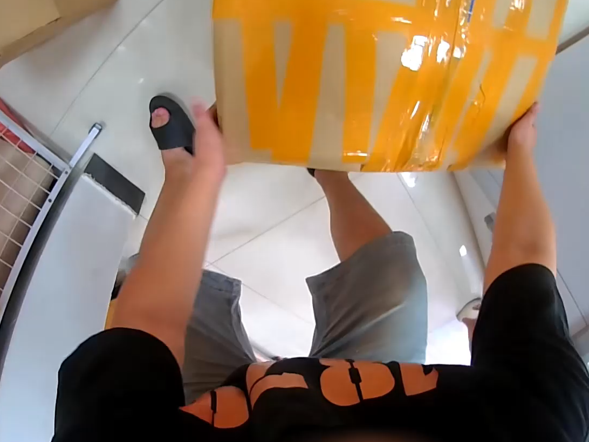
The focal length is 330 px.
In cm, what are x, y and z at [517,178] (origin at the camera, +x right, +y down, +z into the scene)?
(35.1, -6.2, 43.6)

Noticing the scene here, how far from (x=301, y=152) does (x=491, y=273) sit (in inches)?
13.70

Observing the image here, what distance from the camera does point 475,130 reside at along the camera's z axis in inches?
20.96

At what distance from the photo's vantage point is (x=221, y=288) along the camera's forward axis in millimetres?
668

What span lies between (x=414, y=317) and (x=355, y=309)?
0.366ft

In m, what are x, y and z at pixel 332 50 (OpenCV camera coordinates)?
(0.053, -0.231, 0.410)

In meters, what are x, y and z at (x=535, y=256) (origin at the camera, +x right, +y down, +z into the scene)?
(0.301, 0.047, 0.335)

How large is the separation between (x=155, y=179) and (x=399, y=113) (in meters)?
0.805

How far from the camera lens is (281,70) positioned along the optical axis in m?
0.435

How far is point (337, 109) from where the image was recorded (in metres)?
0.483

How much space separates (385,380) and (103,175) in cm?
96.1

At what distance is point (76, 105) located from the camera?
778 mm

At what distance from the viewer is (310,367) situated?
1.064ft

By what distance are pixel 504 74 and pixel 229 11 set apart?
1.506 feet

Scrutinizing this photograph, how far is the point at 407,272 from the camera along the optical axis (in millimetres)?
598

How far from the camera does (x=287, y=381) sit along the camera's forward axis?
280 millimetres

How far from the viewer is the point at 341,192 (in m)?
0.846

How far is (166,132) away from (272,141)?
0.431m
